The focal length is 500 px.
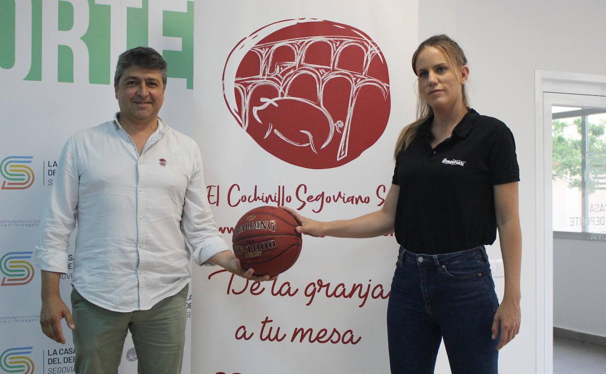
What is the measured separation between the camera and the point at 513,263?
5.42ft

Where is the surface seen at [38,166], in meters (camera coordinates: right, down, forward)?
(-1.06, -0.08, 2.01)

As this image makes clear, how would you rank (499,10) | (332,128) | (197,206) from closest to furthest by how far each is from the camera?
1. (197,206)
2. (332,128)
3. (499,10)

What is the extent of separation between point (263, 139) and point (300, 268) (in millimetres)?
617

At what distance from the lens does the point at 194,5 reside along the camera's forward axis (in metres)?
2.18

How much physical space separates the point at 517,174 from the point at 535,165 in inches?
54.5

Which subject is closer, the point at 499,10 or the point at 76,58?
the point at 76,58

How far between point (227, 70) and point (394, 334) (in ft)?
4.31

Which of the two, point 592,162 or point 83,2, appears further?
point 592,162

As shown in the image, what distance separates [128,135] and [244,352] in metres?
1.08

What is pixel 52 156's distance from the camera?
6.61ft

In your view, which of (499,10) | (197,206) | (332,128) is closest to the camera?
(197,206)

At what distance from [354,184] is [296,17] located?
82 centimetres

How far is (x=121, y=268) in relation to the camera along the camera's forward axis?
173cm

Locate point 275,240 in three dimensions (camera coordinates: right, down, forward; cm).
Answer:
(-10, 19, 174)

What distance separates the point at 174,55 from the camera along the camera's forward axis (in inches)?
84.6

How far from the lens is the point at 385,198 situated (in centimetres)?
241

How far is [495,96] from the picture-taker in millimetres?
2791

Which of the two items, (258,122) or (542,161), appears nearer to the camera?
(258,122)

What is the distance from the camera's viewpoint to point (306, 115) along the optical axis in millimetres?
2316

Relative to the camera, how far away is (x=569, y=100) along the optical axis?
10.1 ft

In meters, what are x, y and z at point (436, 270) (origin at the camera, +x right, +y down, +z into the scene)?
(0.45, 0.28, 1.68)

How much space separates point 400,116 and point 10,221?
69.5 inches
